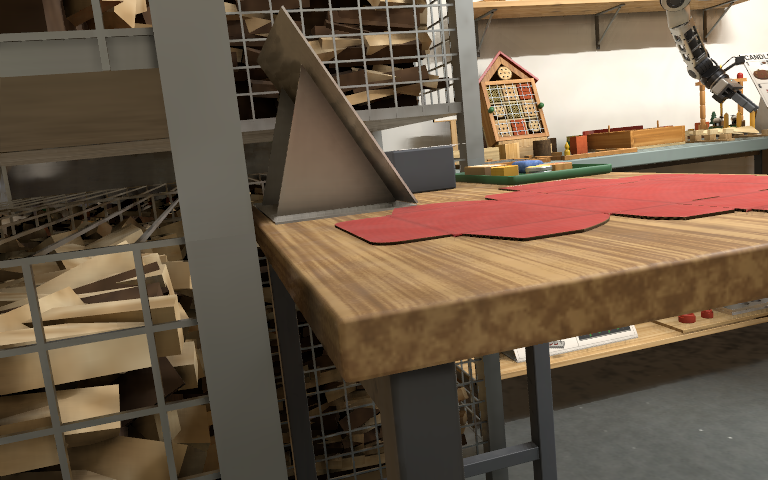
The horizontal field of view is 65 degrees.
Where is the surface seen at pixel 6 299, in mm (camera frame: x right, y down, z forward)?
(-303, 48, 487)

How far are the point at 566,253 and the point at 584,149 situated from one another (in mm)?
1654

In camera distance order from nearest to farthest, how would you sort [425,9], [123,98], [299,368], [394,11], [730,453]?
[123,98] < [299,368] < [394,11] < [425,9] < [730,453]

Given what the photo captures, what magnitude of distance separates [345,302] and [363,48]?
38.33 inches

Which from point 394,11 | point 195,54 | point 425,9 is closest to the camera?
point 195,54

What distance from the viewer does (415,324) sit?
31.6cm

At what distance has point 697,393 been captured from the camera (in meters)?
1.91

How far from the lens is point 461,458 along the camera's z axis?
14.05 inches

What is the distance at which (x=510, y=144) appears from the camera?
1897mm

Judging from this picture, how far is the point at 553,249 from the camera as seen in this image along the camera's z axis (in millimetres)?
426

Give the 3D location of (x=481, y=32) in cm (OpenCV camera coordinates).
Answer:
(35.0, -74.5, 217.7)

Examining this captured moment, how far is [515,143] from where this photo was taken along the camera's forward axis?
190.6 centimetres

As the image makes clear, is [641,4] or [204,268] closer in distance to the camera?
[204,268]

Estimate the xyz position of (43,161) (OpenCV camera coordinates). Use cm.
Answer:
(-94.7, -21.8, 168.5)

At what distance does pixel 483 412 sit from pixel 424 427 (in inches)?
43.97

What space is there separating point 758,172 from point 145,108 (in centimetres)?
263.6

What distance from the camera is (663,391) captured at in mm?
1953

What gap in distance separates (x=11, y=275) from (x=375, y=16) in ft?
2.90

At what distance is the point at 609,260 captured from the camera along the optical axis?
37.3cm

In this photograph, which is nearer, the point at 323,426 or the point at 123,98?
the point at 123,98

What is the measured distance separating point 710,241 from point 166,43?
1.177 feet

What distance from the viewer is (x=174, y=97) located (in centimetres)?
34.1

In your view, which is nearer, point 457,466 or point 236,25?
point 457,466
